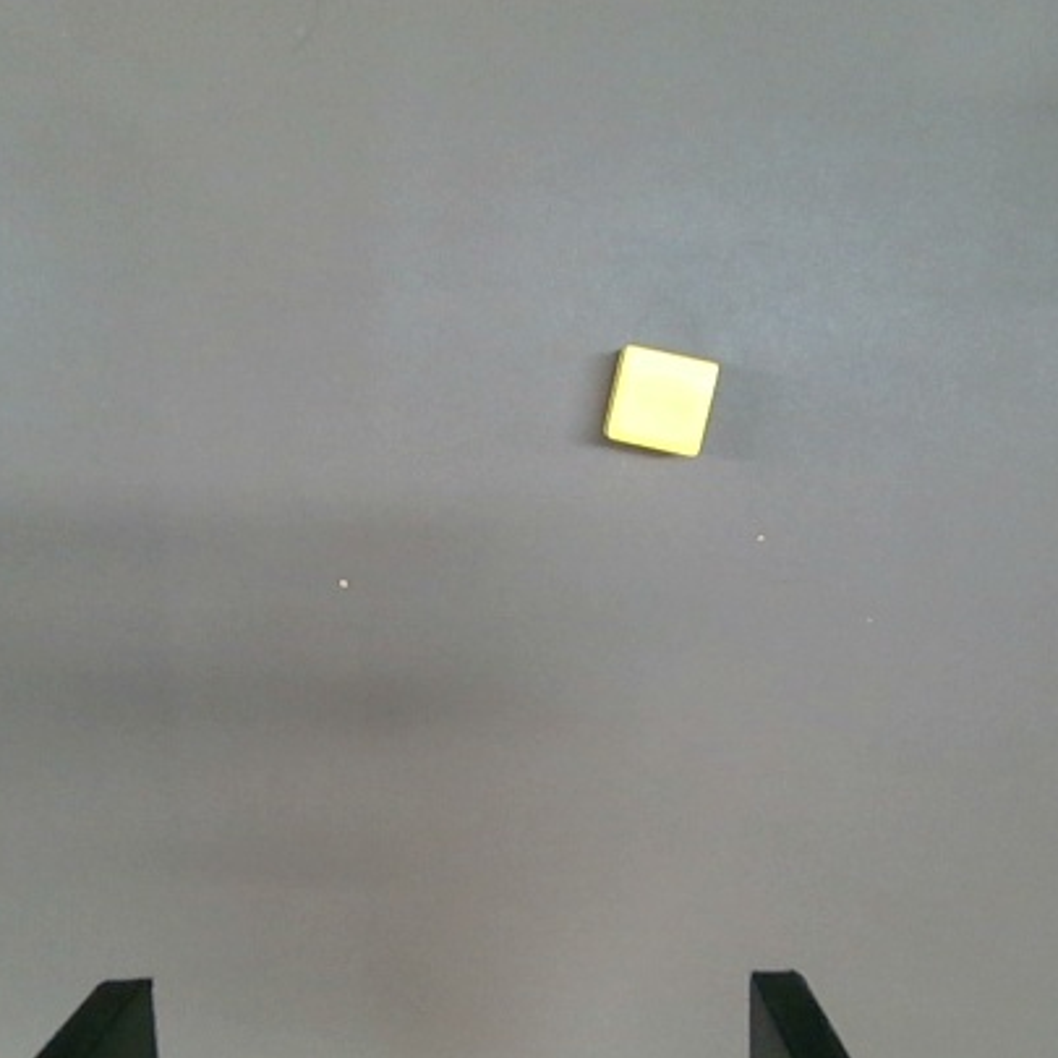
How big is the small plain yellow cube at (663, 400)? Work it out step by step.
Actual size ≈ 5.2 cm
Edge pixels: (612, 389), (708, 411)
Size in the image = sqrt((708 - 612)^2 + (411 - 389)^2) = 98 px
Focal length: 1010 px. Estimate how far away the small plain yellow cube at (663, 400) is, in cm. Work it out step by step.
Distance = focal length * actual size / size in the image = 1010 * 5.2 / 98 = 53.6 cm
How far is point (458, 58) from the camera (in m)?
0.53
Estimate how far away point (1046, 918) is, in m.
0.64
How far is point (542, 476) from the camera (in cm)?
58.5
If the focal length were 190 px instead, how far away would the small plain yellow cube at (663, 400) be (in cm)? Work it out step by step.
Distance = focal length * actual size / size in the image = 190 * 5.2 / 98 = 10.1 cm
